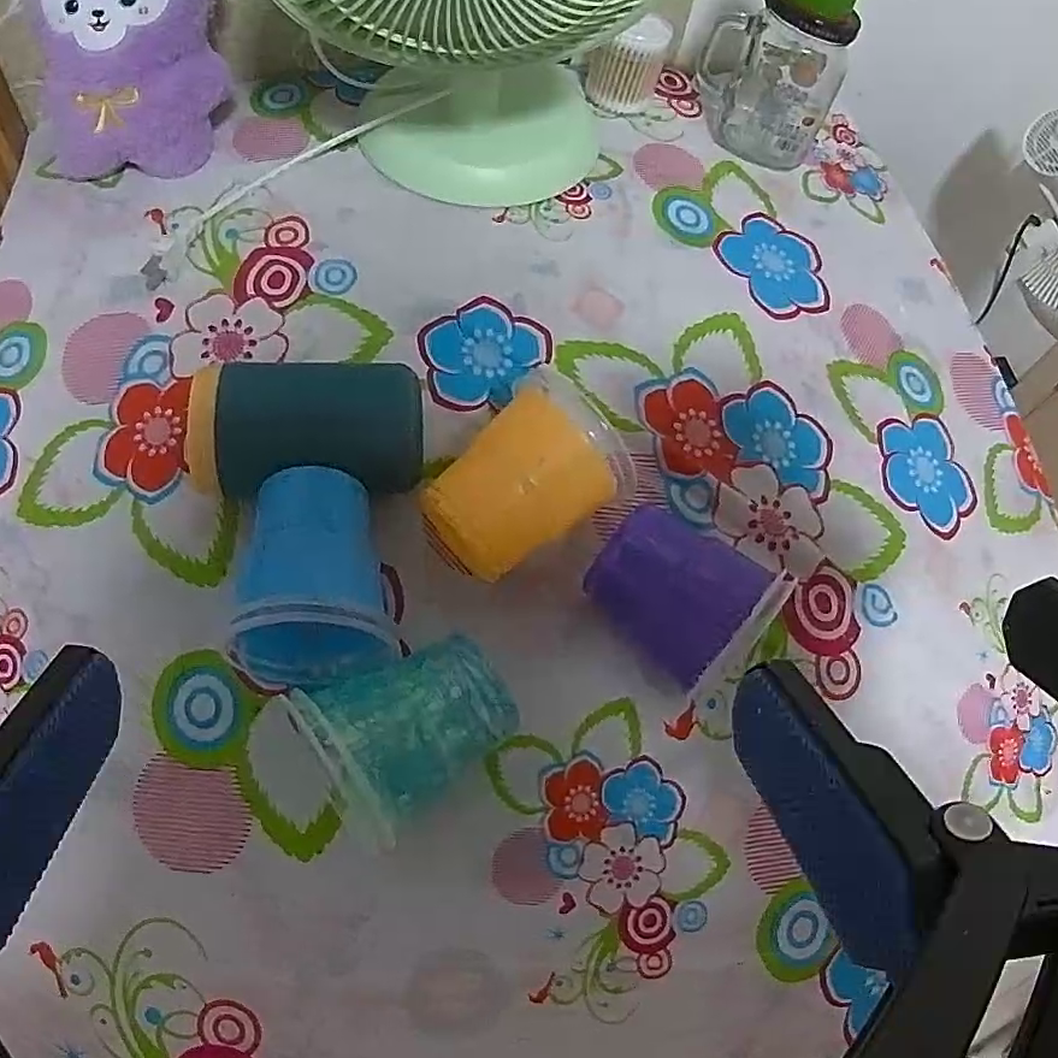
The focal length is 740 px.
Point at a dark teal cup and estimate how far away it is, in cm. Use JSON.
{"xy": [313, 426], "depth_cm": 33.8}
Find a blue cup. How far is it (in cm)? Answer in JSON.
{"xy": [307, 569], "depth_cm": 29.5}
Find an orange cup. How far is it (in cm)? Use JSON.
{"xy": [524, 488], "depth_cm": 32.0}
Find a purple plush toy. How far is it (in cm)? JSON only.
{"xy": [126, 23], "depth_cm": 38.7}
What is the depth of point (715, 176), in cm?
50.1
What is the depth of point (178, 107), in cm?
44.1
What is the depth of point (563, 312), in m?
0.44
